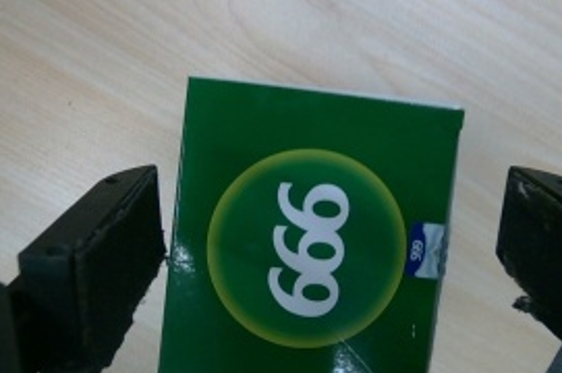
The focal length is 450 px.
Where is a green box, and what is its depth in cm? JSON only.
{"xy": [307, 262], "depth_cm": 12.0}
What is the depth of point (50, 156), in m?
0.19
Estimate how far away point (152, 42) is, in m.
0.19
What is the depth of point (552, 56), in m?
0.20
